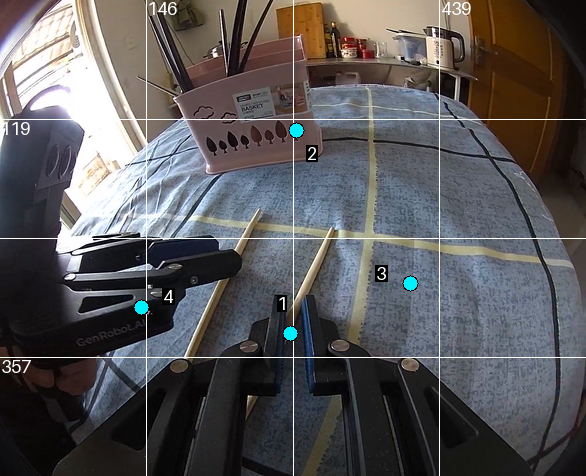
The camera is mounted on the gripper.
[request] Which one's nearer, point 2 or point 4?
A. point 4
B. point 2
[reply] A.
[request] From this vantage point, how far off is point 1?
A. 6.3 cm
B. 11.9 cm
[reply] B.
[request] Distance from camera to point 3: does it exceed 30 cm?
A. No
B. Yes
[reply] A.
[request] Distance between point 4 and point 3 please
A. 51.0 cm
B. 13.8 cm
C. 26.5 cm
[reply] B.
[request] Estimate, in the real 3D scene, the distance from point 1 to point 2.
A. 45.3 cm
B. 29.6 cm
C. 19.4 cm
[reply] C.
